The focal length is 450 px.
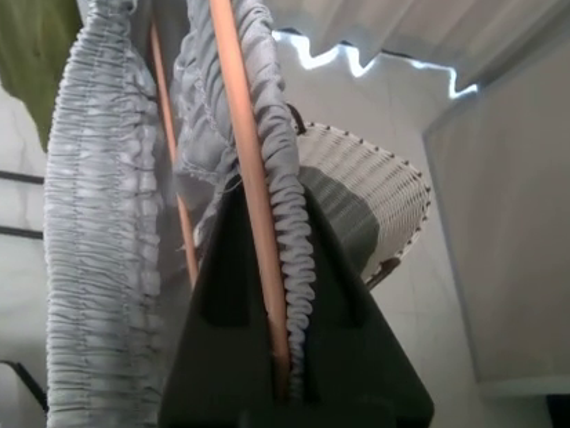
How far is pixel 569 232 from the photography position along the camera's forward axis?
43.72 inches

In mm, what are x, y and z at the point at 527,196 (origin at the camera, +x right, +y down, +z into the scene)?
(613, -45, 1218)

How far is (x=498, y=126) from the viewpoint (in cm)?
134.0

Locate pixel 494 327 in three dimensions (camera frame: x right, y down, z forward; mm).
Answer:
(540, 296, 1243)

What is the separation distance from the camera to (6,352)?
91.2cm

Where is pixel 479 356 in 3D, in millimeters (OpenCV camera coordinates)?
(514, 382, 1273)

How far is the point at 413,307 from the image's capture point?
1.283 meters

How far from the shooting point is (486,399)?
1265 mm

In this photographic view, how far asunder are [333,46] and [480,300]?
3.045 ft

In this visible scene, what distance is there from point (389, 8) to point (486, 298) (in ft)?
2.963

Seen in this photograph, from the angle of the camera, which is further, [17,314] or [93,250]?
[17,314]

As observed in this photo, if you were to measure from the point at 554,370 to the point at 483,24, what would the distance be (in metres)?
1.086

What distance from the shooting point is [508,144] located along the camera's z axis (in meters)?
1.296

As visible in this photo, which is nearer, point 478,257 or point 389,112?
point 478,257

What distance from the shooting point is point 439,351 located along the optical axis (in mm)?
1262

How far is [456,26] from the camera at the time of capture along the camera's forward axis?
1.549m

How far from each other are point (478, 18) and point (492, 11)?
0.042 m

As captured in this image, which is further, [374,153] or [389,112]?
[389,112]

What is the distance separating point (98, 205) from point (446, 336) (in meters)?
1.281

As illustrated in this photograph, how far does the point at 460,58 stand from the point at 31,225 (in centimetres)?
155.3

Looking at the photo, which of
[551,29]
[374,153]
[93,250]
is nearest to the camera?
[93,250]

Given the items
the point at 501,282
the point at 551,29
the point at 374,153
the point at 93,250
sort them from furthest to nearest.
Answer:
the point at 551,29
the point at 501,282
the point at 374,153
the point at 93,250

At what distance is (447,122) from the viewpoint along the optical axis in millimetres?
1518
